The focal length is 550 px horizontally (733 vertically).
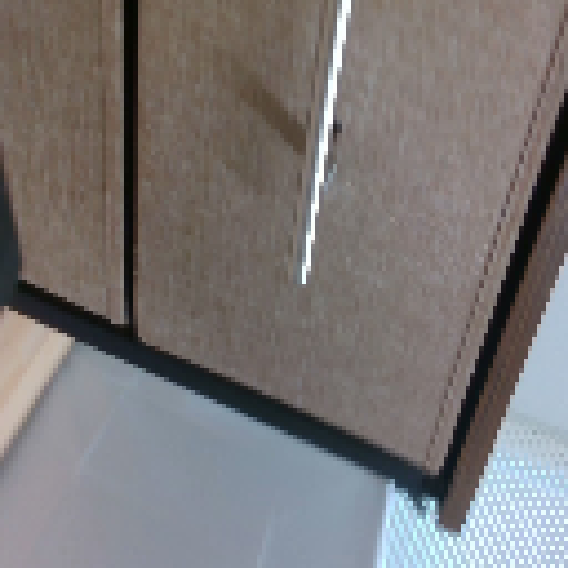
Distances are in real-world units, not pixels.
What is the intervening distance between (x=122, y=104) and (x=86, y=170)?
42 millimetres

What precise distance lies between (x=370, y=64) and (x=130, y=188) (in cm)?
14.4

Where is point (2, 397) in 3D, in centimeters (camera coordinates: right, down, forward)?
(-31.7, 9.6, 62.1)

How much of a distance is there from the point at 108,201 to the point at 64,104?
45mm

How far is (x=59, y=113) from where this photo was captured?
0.305 metres

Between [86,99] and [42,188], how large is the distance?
2.30 inches

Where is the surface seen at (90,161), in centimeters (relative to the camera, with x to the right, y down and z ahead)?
(-10.9, -5.1, 31.0)

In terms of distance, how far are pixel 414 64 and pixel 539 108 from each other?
0.181 ft

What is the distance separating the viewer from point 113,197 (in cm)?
31.4

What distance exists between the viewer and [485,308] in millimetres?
281

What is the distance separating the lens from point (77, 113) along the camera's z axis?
301mm

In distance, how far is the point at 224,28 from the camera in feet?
0.854

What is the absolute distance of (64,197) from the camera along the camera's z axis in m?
0.325

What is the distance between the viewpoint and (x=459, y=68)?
0.241 metres

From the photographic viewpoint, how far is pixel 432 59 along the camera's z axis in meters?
0.243

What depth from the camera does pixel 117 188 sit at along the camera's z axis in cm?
31.1

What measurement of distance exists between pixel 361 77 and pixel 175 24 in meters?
0.092

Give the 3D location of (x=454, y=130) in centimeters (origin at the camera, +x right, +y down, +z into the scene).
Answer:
(7.8, -5.2, 25.2)
